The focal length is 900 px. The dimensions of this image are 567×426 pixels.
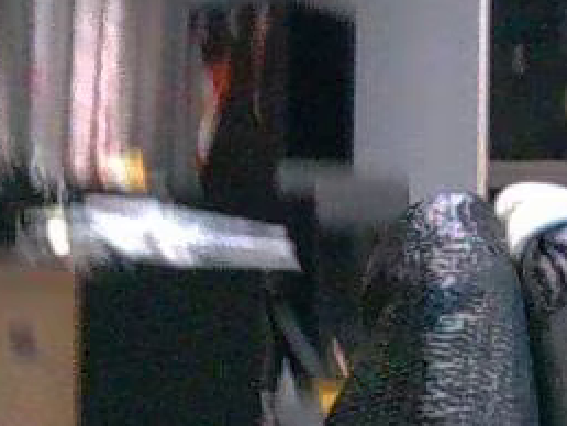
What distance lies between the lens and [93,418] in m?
0.945

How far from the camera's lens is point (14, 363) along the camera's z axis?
101.7 cm

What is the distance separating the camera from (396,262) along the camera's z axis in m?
0.080

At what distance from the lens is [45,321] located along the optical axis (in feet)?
3.202

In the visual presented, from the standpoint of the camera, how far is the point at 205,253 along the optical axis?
1.040 m

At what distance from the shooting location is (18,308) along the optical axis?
1004 mm

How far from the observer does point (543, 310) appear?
2.94 inches
